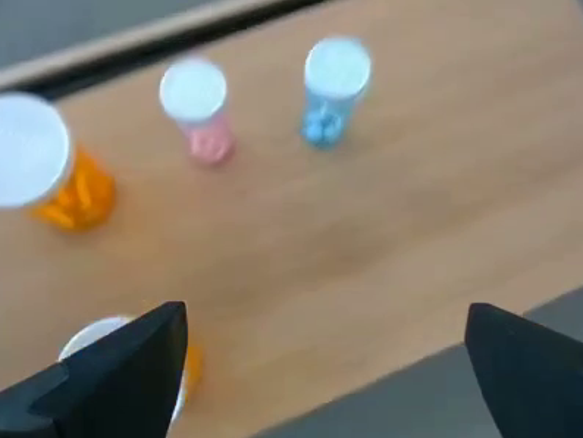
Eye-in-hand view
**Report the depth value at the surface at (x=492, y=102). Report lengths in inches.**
10.3

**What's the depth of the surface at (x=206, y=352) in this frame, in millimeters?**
229

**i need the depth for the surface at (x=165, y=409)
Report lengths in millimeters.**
90

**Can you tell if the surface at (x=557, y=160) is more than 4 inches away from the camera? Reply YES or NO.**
YES

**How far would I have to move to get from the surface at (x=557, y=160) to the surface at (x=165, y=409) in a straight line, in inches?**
9.7

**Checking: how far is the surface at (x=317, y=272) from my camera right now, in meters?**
0.239

